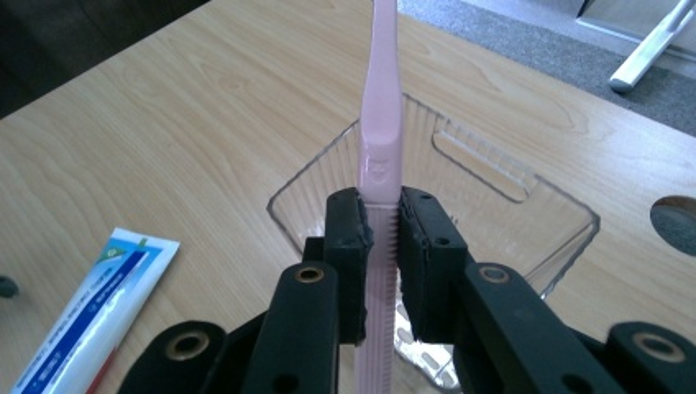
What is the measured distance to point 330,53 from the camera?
384mm

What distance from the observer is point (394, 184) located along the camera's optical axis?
0.312 ft

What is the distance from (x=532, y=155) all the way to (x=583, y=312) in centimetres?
12.7

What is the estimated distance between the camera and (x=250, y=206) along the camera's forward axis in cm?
29.1

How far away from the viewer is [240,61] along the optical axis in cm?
39.2

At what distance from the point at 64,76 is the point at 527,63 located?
1428mm

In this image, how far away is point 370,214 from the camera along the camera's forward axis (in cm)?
9.7

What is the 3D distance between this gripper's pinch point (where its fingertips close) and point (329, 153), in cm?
7.0

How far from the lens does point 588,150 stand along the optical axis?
0.290m

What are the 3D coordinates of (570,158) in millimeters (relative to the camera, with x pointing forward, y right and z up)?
(288, 181, 31)

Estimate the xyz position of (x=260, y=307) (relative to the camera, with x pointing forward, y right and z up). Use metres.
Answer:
(0.246, -0.060, -0.077)

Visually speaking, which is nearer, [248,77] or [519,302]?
[519,302]

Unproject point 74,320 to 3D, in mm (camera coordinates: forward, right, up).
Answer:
(226, -174, -79)

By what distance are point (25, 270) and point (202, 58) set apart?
0.263 meters

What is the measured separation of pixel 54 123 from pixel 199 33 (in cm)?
18.5

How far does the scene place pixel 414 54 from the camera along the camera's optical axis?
0.371m

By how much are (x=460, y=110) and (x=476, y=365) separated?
29.1 cm

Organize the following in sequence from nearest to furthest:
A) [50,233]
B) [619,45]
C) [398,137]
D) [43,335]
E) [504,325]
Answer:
[504,325] → [398,137] → [43,335] → [50,233] → [619,45]

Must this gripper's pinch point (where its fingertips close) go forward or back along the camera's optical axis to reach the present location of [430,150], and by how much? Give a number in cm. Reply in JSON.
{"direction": "forward", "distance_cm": 7.5}

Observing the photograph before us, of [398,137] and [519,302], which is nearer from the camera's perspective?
[519,302]

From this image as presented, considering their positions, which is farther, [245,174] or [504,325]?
[245,174]

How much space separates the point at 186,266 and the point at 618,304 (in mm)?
297

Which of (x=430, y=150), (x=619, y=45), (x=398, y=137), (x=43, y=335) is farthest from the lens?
(x=619, y=45)

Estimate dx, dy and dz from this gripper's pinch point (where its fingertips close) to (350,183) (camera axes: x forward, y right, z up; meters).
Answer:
(0.091, -0.007, 0.014)

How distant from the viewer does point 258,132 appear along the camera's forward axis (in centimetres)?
33.3

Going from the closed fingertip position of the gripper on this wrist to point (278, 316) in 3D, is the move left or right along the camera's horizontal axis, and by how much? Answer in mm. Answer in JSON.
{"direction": "left", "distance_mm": 20}

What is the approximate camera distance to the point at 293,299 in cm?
6.3
